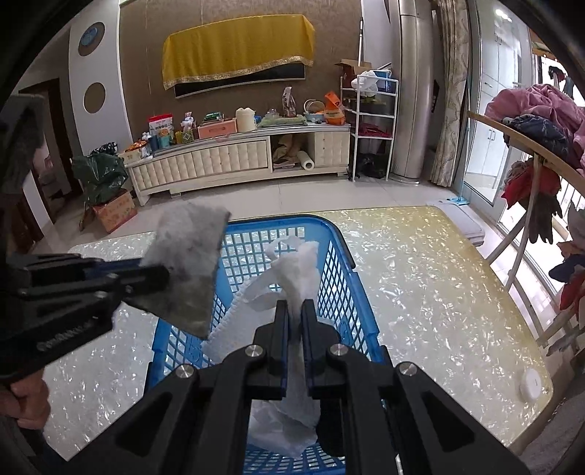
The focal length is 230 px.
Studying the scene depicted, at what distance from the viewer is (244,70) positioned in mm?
1210

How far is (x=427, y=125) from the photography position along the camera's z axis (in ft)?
4.261

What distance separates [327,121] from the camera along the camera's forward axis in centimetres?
136.4

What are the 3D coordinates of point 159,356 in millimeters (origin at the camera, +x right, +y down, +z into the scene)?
(-105, 83, 137)

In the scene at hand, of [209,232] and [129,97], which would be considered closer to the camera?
[209,232]

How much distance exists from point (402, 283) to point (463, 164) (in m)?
1.733

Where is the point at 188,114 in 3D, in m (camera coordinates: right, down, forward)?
(-0.753, -0.953, 1.255)

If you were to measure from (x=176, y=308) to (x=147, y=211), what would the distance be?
1677 millimetres

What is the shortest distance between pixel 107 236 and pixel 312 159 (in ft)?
5.382

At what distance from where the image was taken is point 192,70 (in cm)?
112.3

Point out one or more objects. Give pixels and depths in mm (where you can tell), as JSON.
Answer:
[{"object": "cream TV cabinet", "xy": [237, 156], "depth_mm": 1422}, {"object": "white round disc", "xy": [530, 383]}, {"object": "white cloth", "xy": [299, 270], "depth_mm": 130}, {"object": "table", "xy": [420, 285], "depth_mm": 332}, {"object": "blue plastic basket", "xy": [331, 269], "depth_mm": 246}]

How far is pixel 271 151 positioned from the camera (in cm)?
154.3

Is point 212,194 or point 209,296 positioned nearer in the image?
point 209,296

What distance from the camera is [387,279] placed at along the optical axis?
34.8 centimetres

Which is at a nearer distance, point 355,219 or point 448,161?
point 355,219

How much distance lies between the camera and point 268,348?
0.082 meters

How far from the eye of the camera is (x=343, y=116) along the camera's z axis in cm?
130.7

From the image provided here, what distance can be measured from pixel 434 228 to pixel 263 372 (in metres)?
0.514
